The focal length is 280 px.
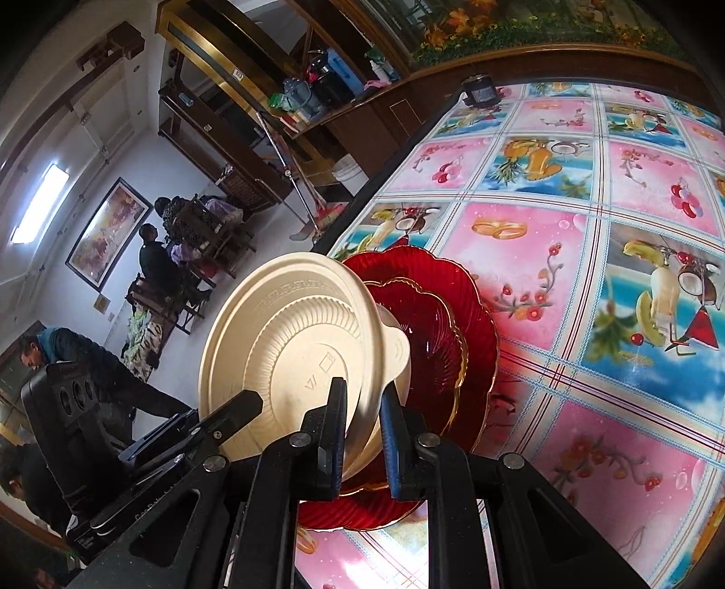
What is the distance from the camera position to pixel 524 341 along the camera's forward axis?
156mm

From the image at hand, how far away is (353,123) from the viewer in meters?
1.293

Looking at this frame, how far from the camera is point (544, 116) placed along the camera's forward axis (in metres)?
0.253

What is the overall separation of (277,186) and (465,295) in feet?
12.023

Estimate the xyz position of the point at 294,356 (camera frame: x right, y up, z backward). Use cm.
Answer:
(-4.5, -3.1, -19.1)

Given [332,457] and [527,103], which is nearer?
[332,457]

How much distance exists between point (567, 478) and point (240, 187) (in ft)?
14.067

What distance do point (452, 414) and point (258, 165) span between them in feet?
12.487

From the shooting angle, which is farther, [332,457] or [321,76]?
[321,76]

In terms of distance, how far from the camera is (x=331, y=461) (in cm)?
7.4

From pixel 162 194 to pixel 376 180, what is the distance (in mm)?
4699

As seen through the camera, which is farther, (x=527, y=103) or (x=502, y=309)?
(x=527, y=103)

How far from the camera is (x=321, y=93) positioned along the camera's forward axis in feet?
4.157

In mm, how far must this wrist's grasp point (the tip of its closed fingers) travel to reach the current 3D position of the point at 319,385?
53

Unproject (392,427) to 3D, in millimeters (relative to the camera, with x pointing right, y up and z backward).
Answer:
(11, -38, -86)

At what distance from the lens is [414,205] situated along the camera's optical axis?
12.04 inches

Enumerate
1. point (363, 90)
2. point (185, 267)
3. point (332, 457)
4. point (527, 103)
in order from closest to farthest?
point (332, 457) < point (527, 103) < point (363, 90) < point (185, 267)

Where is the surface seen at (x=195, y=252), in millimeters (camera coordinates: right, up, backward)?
(-1800, 668, -2670)

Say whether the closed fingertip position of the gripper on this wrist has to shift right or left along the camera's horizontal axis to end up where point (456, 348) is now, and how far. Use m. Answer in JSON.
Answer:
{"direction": "right", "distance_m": 0.056}

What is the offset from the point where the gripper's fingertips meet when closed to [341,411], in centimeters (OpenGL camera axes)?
(-0.7, 0.0, 3.1)

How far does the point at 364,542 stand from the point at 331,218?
2.195 metres

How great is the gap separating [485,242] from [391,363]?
164 millimetres

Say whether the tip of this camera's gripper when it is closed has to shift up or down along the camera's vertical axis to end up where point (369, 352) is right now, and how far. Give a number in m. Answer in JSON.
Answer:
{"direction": "up", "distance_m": 0.020}

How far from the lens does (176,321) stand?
3165 millimetres

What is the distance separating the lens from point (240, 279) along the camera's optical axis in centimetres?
279.6

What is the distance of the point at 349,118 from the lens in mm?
1275

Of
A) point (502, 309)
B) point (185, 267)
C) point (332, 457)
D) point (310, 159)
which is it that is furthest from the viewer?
point (185, 267)
